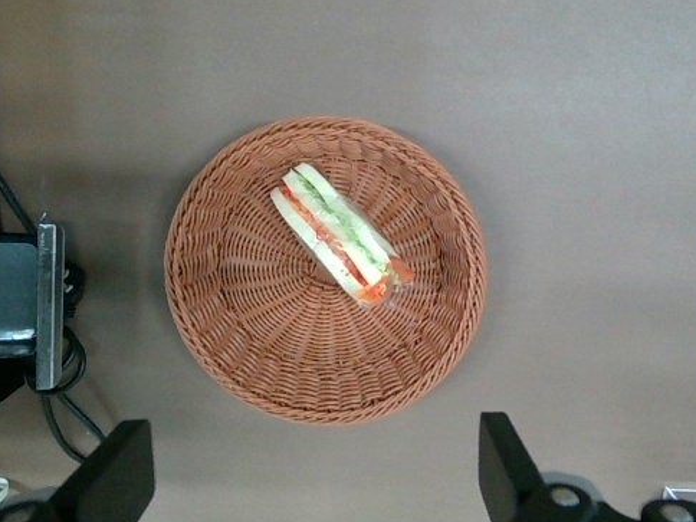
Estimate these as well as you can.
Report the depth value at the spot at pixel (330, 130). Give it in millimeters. 472
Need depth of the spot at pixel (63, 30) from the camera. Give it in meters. 0.522
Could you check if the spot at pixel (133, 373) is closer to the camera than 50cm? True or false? False
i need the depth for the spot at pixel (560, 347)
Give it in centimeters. 57.6
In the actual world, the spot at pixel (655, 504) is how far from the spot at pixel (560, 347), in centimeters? 50.7
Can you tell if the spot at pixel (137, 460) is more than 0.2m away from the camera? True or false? False
